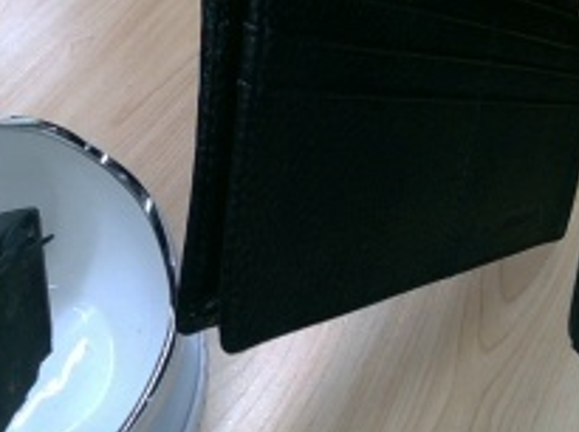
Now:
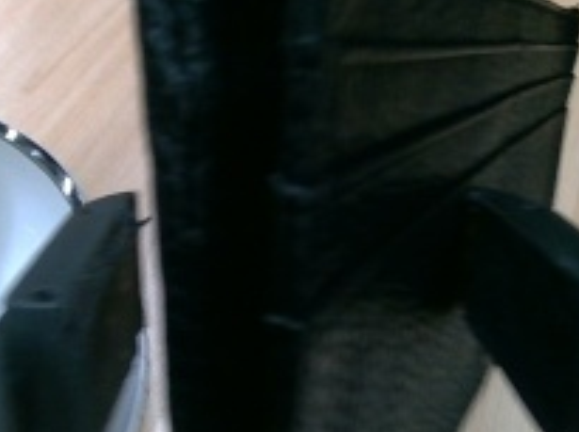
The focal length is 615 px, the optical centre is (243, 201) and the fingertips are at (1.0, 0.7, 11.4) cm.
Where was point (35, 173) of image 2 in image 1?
[120, 195]
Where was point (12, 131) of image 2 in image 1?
[105, 156]
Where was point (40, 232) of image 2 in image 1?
[118, 247]
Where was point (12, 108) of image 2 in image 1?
[102, 138]
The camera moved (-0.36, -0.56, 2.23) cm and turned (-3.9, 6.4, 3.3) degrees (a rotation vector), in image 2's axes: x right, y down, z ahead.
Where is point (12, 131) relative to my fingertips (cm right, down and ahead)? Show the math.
Same point in image 1: (105, 156)
Lens distortion: small
Without the rotation = (105, 156) rotated by (3.9, -6.4, -3.3) degrees = (26, 122)
Disparity in x = 26 − 12 = 14 px
Pixels from centre = 26 − 243 = -217 px
Depth = (focal length × move right − pixels from centre × move ahead) ÷ disparity = (615 × (-0.36) − (-217) × 2.23) ÷ 14 = (-221.4 − (-483.91)) ÷ 14 = 262.51 ÷ 14 = 18.8 cm
Right of the camera = (x − centre x) × depth ÷ focal length = (12 − 243) × 18.8 ÷ 615 = -7.1 cm
Down from the camera = (y − centre y) × depth ÷ focal length = (131 − 201) × 18.8 ÷ 615 = -2.1 cm
From the fingertips = (right, down, depth) − fingertips = (-7.1, -2.1, 18.8) − (1.0, 0.7, 11.4) = (-8.1, -2.8, 7.4) cm
Would the fingertips close on that exact spot? no
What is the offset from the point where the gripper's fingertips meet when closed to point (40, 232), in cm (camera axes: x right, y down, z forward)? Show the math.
Same point in image 1: (118, 247)
Lens distortion: small
Without the rotation = (118, 247) rotated by (3.9, -6.4, -3.3) degrees = (47, 215)
Disparity in y = 215 − 232 = -17 px
Pixels from centre = 215 − 201 = 14 px
Depth = (focal length × move down − pixels from centre × move ahead) ÷ disparity = (615 × (-0.56) − 14 × 2.23) ÷ (-17) = (-344.4 − 31.22) ÷ (-17) = -375.62 ÷ (-17) = 22.1 cm
Right of the camera = (x − centre x) × depth ÷ focal length = (40 − 243) × 22.1 ÷ 615 = -7.3 cm
Down from the camera = (y − centre y) × depth ÷ focal length = (232 − 201) × 22.1 ÷ 615 = 1.1 cm
From the fingertips = (right, down, depth) − fingertips = (-7.3, 1.1, 22.1) − (1.0, 0.7, 11.4) = (-8.3, 0.4, 10.7) cm
Would the fingertips close on that exact spot? no
